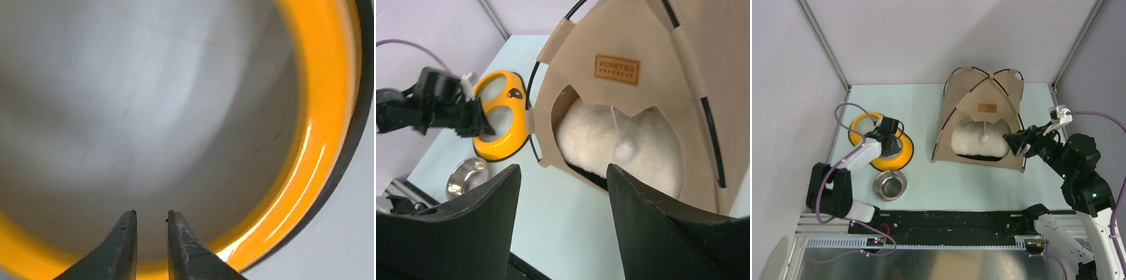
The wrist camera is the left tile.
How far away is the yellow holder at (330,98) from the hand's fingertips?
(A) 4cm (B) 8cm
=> (B) 8cm
